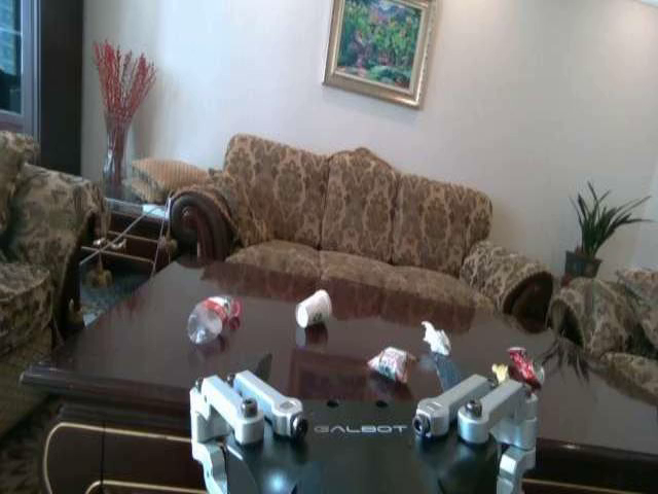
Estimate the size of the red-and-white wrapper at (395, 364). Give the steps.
True size ~ 8.1 cm
Opposite edges: (376, 356), (407, 369)
Size in the image = sqrt((407 - 376)**2 + (369 - 356)**2) = 34 px
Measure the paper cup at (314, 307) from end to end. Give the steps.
True size ~ 10.9 cm
Opposite edges: (296, 314), (330, 302)
Size in the image = sqrt((330 - 296)**2 + (314 - 302)**2) = 36 px
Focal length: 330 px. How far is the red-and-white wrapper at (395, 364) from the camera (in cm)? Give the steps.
Distance = focal length * true size / size in the image = 330 * 8.1 / 34 = 78.6 cm
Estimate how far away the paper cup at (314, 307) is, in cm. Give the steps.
Distance = focal length * true size / size in the image = 330 * 10.9 / 36 = 99.9 cm
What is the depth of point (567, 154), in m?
2.887
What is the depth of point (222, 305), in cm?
88.3
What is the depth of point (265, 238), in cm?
219.8
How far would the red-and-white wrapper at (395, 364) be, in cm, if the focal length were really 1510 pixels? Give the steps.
Distance = focal length * true size / size in the image = 1510 * 8.1 / 34 = 359.7 cm
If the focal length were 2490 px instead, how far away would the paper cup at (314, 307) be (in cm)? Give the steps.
Distance = focal length * true size / size in the image = 2490 * 10.9 / 36 = 753.9 cm
